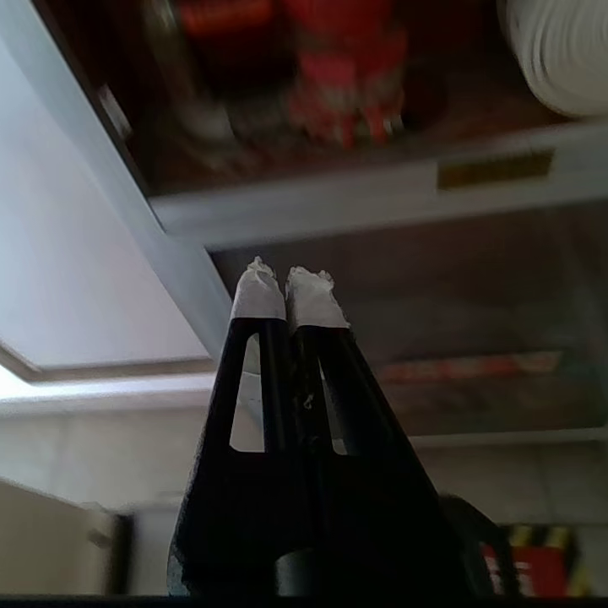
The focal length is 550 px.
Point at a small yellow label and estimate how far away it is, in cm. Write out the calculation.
Pixel: (525, 165)
Opposite edges: (438, 178), (551, 163)
Size in pixels = √((551 − 438)² + (178 − 163)²) = 114 px
Physical size ≈ 9.4 cm
Depth = focal length × physical size / size in pixels = 550 × 9.4 / 114 = 45.4 cm
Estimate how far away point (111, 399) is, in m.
1.502
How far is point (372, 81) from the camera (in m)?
0.470
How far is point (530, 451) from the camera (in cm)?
119.9
